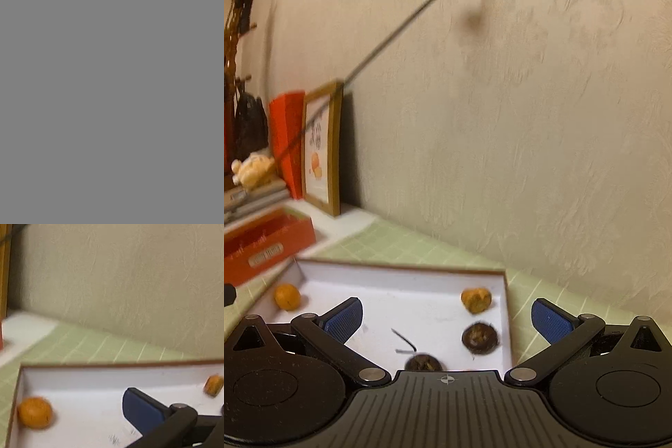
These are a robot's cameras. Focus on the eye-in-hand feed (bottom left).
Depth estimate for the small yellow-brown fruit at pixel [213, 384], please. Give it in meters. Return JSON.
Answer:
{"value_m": 0.378}
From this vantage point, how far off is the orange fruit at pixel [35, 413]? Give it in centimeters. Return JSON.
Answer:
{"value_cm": 27.9}
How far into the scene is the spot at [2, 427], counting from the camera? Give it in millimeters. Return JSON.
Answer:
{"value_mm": 284}
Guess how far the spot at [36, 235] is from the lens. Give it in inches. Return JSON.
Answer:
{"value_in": 21.4}
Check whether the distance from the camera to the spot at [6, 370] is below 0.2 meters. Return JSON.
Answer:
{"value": false}
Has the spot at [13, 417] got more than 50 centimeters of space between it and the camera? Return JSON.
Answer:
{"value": false}
